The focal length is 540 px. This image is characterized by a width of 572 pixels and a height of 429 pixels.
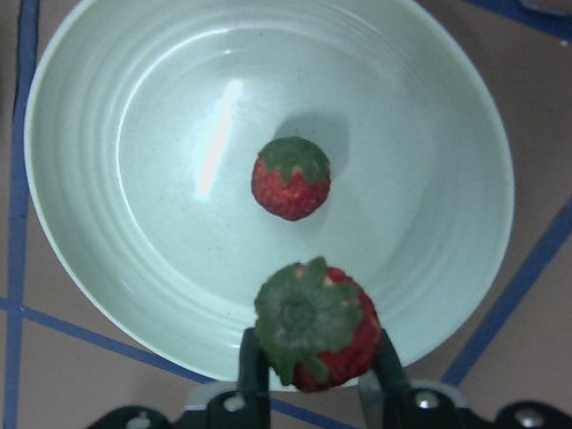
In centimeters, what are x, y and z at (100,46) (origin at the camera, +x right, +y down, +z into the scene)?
(-7.1, -6.4, 20.6)

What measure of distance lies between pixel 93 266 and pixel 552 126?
0.21 m

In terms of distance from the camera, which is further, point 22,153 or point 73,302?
point 73,302

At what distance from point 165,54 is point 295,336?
0.13 metres

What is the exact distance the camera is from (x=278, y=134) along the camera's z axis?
0.731 feet

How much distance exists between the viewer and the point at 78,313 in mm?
302

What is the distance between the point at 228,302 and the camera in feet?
0.88

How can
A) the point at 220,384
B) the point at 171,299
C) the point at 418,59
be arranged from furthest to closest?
1. the point at 171,299
2. the point at 418,59
3. the point at 220,384

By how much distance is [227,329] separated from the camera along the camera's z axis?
272mm

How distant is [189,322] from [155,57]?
0.13m

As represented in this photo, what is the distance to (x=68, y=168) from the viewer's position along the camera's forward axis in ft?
0.77

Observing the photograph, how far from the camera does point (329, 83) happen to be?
20.8cm

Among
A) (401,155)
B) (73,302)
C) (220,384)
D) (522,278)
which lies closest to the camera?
(220,384)

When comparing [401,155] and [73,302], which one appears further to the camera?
[73,302]

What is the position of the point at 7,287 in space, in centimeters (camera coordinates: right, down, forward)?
(-15.8, 4.2, 30.3)

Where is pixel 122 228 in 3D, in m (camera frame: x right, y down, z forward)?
(-0.077, 0.007, 0.255)

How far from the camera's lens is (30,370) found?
13.22 inches

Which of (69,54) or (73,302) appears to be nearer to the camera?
(69,54)

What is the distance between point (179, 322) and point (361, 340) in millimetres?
163

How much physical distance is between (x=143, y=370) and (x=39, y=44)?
0.19 meters

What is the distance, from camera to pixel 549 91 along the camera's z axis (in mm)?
202

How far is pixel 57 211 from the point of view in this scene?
0.789ft

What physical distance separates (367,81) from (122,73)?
9.6 cm
